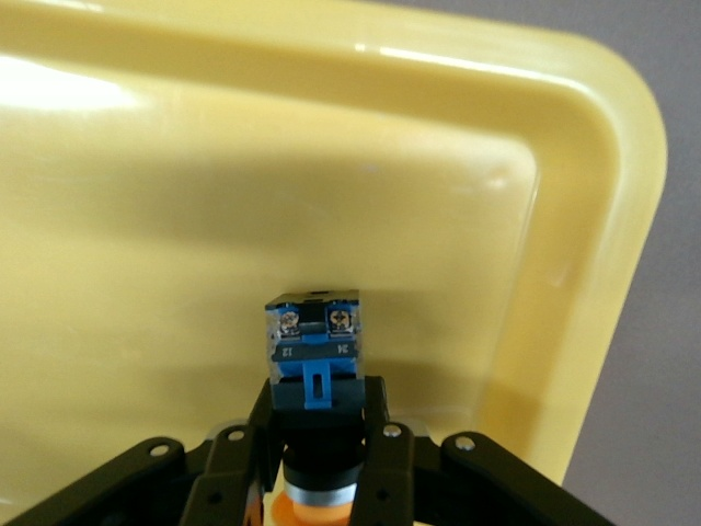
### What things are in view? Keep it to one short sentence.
I can see a yellow tray, a grey surface, my black gripper fingers and a blue and black electrical part with an orange end.

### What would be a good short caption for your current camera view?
Gripper holding electrical part over yellow tray

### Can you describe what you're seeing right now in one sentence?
My black gripper is holding a blue and black electrical part with an orange end over a shiny yellow tray on a grey surface.

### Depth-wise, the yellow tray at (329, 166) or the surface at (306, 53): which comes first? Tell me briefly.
That would be the surface at (306, 53).

